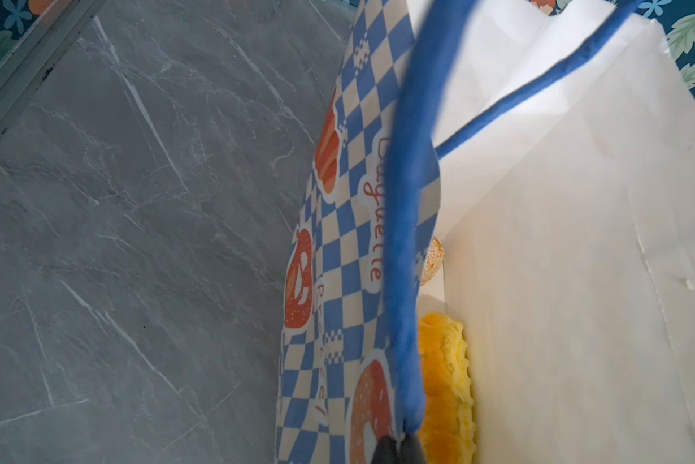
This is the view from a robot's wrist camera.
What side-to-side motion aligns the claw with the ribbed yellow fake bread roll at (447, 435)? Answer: 3.7 centimeters to the right
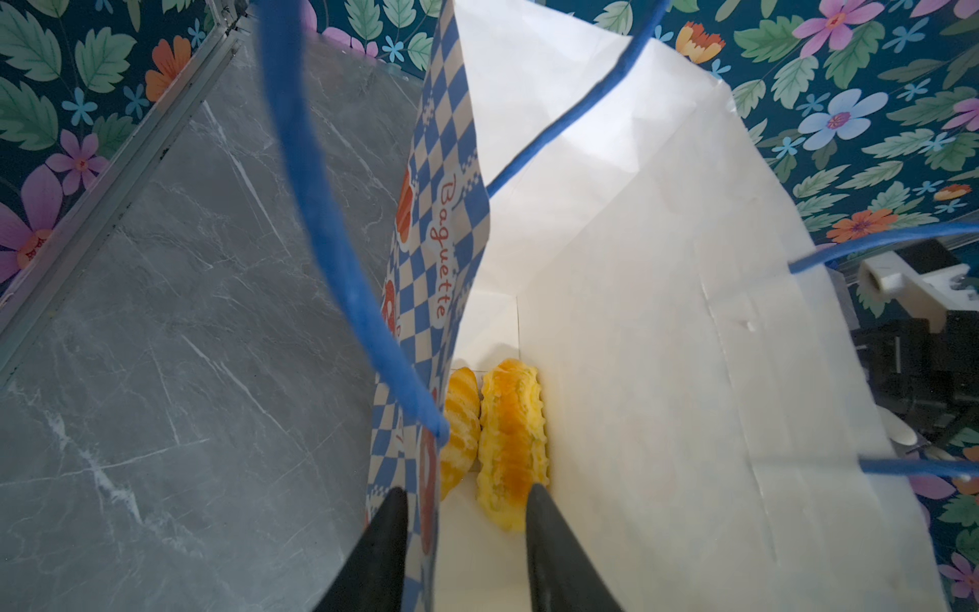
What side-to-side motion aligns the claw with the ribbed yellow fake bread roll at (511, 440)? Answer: 3.9 centimeters to the right
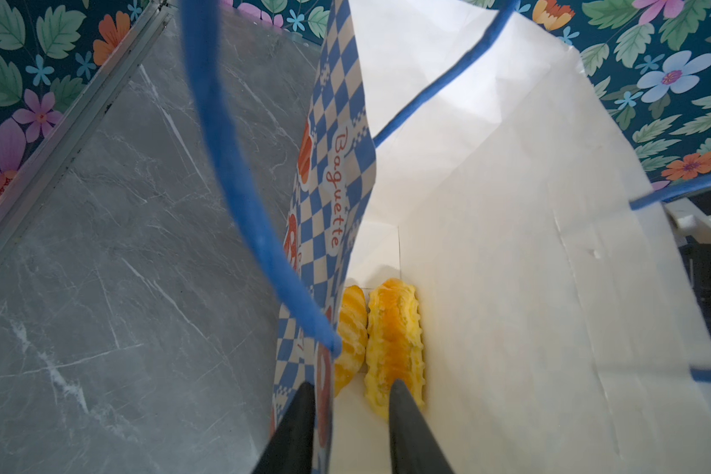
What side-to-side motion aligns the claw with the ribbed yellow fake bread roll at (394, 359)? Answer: 4.3 centimeters to the right
